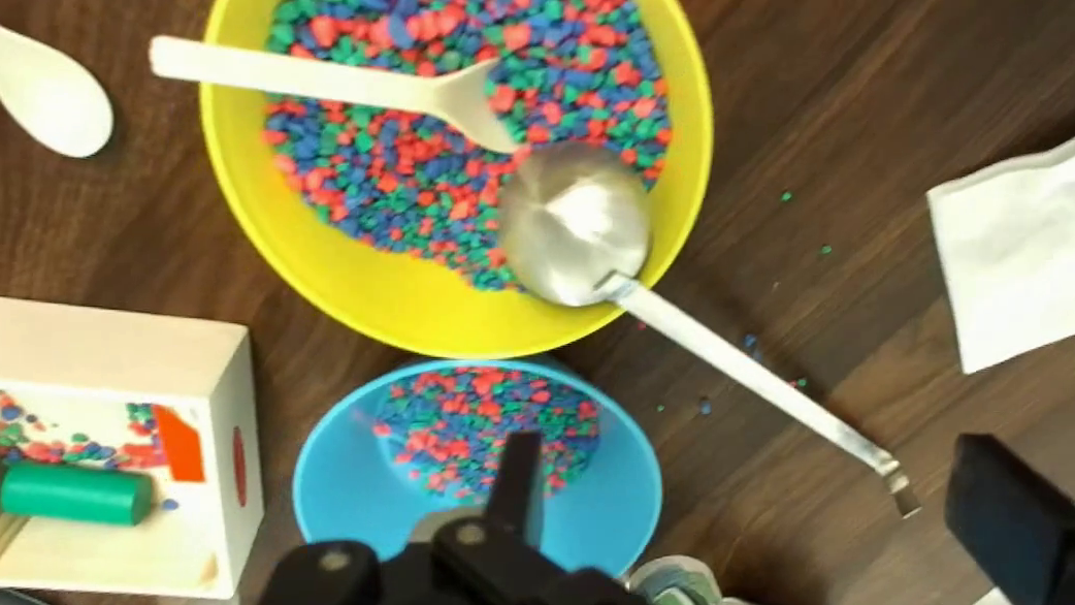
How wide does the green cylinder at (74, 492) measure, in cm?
About 3 cm

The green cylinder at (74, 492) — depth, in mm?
About 391 mm

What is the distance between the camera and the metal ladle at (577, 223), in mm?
About 288 mm

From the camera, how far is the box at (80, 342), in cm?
About 34 cm

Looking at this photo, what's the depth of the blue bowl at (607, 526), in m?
About 0.41 m

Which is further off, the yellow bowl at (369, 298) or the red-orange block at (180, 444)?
The red-orange block

